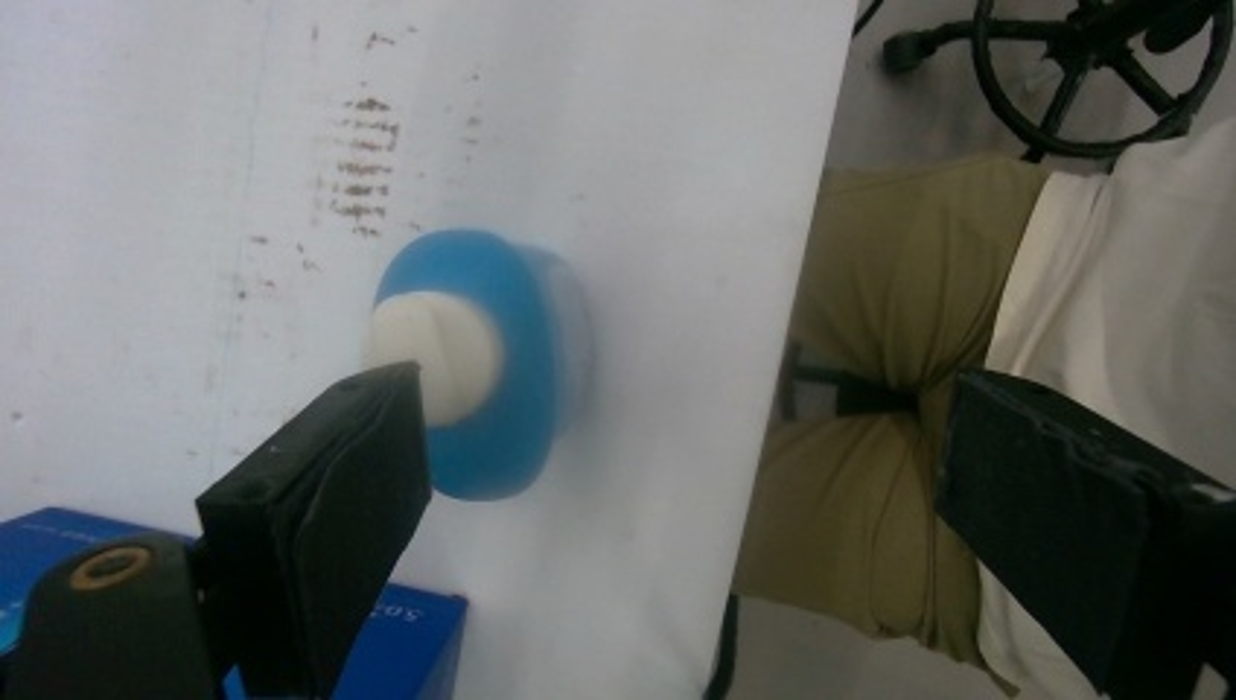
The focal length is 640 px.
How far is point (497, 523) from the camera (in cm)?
34.9
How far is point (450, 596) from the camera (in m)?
0.350
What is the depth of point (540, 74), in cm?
33.0
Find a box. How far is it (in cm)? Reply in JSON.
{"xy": [406, 648], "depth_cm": 30.1}
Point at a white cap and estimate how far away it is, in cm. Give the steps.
Pixel: (435, 328)
Edge pixels: (390, 299), (486, 400)
Size in pixels = √((486 − 390)² + (400 − 299)²) = 139 px
Actual size ≈ 3.3 cm
Depth = focal length × actual size ÷ size in pixels = 640 × 3.3 ÷ 139 = 15.2 cm
